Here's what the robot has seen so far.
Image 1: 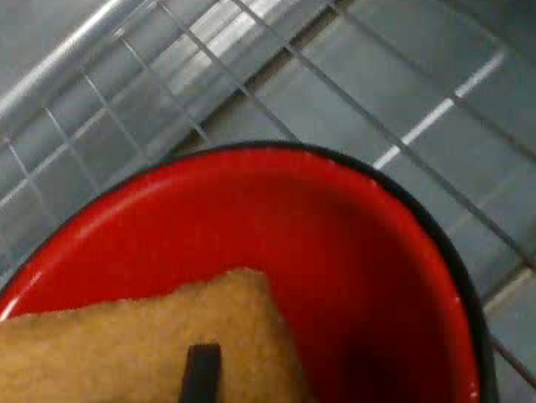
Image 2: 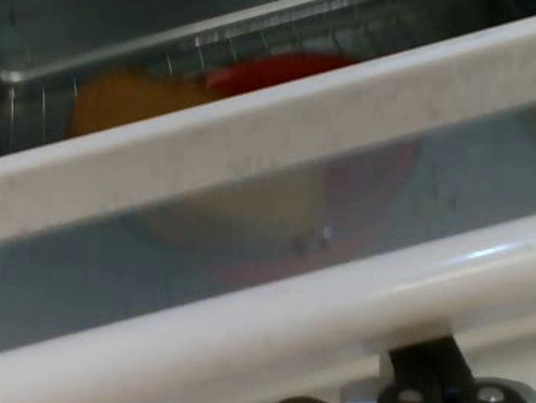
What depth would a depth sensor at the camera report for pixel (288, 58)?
I'd estimate 0.494 meters.
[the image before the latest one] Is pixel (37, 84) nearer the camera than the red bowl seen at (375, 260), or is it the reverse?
The red bowl seen at (375, 260) is closer.
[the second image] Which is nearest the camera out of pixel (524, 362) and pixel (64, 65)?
That would be pixel (524, 362).
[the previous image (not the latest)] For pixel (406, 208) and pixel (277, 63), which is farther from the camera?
Farther: pixel (277, 63)
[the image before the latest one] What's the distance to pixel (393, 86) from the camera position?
Around 0.340 meters.
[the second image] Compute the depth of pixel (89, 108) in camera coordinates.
0.440 meters, roughly.
